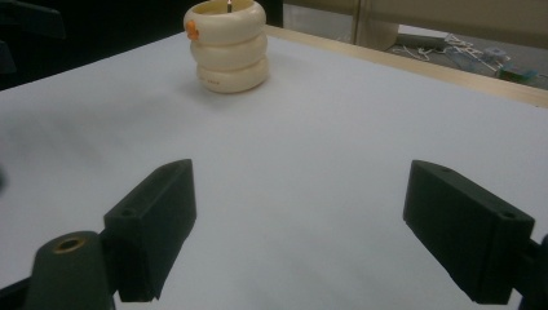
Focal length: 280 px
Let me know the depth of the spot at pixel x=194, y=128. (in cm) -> 32.7 cm.
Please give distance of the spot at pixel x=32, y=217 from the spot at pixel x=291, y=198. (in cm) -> 22.4 cm.
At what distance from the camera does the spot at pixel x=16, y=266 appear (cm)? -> 20.8 cm.
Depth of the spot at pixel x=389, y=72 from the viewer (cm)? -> 40.3 cm.
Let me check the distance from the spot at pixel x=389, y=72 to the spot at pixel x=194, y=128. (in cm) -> 28.4 cm.
